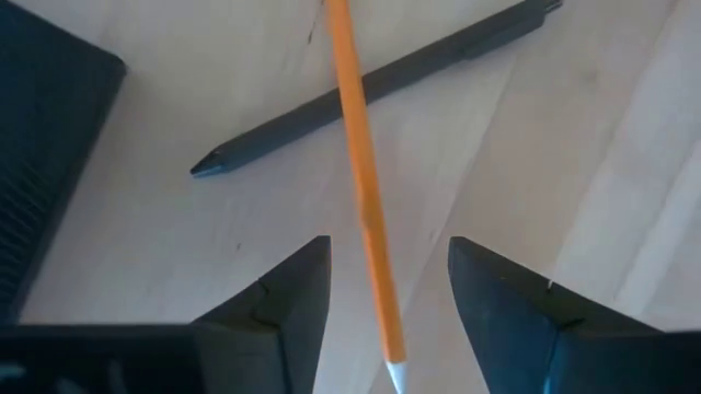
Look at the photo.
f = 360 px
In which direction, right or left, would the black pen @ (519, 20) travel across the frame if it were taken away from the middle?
Right.

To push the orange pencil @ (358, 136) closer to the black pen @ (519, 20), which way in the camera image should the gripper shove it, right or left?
Right.

